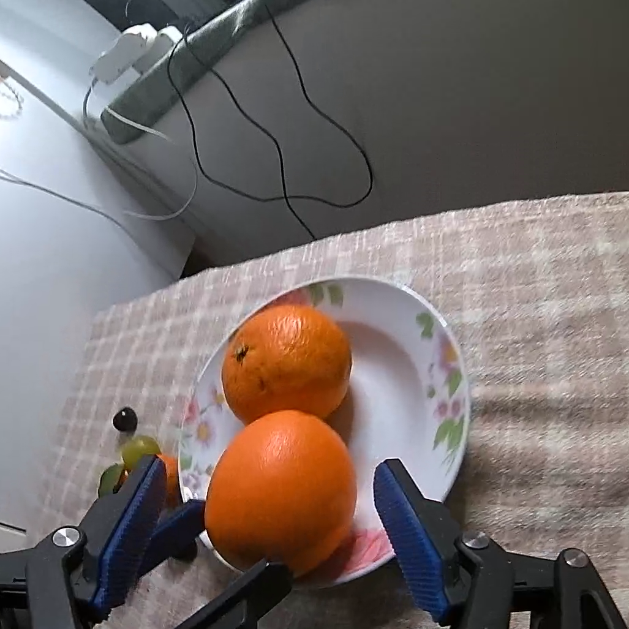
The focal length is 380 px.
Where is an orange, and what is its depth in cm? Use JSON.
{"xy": [283, 483], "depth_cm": 13.5}
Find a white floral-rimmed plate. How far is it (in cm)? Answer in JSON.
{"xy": [405, 406], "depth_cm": 18.4}
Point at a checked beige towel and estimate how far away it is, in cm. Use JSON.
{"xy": [569, 375], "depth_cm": 14.5}
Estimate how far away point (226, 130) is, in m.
0.470
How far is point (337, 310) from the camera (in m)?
0.226
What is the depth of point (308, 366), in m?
0.180
